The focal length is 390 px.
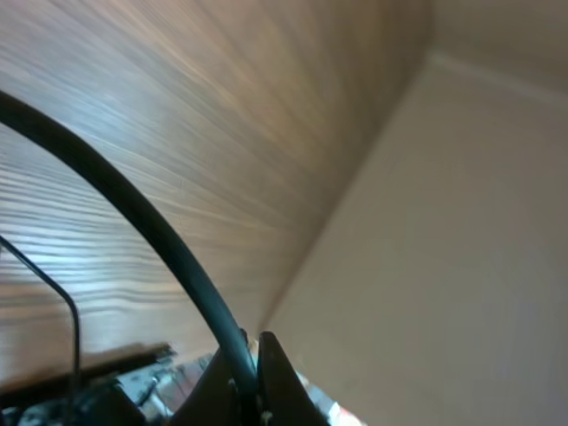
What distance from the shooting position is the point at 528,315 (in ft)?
2.448

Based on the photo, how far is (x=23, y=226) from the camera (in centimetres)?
27.9

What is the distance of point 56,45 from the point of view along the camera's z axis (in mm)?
236

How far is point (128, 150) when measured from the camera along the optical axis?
32.7 centimetres

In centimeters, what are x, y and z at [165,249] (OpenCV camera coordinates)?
(-2.2, 0.7, 7.1)

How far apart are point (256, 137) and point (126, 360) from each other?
1.116 feet

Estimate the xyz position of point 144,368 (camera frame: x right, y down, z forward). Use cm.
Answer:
(-18.7, 20.9, 50.0)

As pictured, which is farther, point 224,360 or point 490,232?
point 490,232

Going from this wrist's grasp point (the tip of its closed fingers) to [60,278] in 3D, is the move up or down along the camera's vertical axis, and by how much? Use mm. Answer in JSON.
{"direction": "down", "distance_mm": 26}

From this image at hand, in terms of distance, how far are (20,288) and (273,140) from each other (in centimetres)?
33.9

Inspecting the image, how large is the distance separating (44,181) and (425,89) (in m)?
0.811

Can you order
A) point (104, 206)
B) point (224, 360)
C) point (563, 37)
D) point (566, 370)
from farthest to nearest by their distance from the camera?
1. point (566, 370)
2. point (563, 37)
3. point (104, 206)
4. point (224, 360)

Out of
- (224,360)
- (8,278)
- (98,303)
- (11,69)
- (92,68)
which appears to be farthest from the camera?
(98,303)

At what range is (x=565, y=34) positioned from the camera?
25.40 inches

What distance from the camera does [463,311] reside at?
2.568ft

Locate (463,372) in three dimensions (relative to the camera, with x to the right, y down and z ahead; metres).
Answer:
(0.347, 0.310, 0.769)

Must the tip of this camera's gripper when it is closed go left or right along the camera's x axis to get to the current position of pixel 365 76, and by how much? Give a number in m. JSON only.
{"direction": "right", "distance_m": 0.143}

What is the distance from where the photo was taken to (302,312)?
0.899 meters

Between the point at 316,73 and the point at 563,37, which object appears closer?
the point at 316,73

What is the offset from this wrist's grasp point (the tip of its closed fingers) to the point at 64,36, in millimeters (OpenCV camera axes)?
(-134, -149, 143)

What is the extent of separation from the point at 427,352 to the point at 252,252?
431 mm

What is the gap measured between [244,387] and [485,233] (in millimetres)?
826

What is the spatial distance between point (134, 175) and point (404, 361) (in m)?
0.691

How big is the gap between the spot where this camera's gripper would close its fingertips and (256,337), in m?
0.853

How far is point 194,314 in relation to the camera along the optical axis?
58.8 centimetres

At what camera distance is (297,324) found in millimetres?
901

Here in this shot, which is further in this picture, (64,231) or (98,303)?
(98,303)
